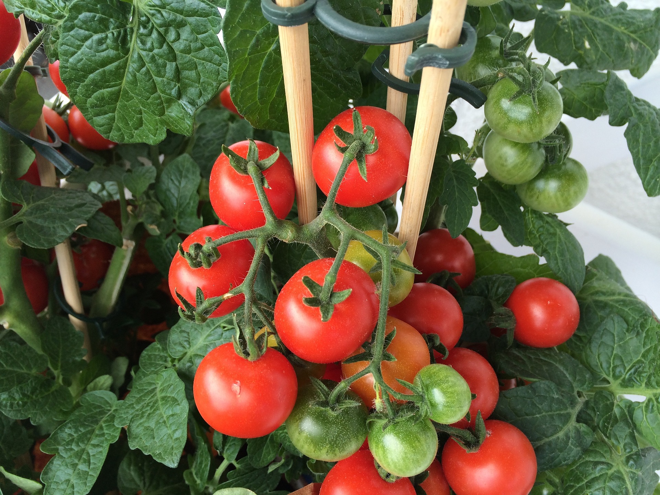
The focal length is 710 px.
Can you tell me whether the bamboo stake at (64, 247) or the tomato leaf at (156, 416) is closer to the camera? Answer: The tomato leaf is closer to the camera.
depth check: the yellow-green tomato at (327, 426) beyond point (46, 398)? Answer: no
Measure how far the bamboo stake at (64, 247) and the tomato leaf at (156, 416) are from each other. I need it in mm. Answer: They're about 104 mm apart.
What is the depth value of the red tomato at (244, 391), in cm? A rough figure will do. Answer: Approximately 24 cm.
